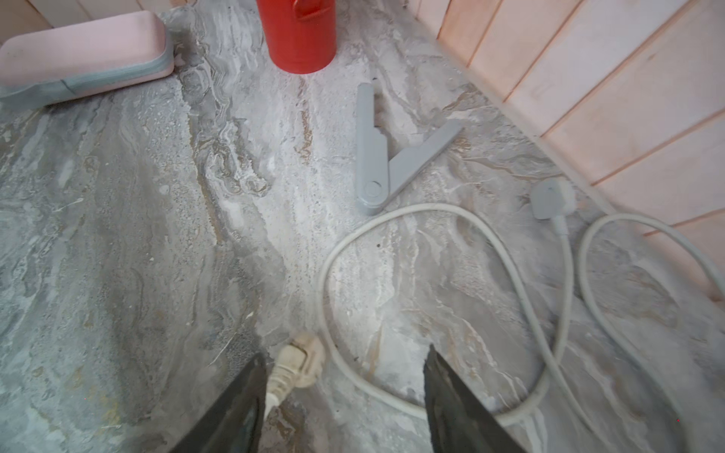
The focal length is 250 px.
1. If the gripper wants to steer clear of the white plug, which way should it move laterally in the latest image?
left
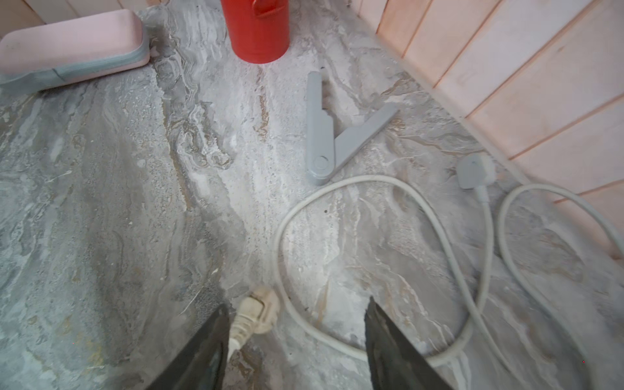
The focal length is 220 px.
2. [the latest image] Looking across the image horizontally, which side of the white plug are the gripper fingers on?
left
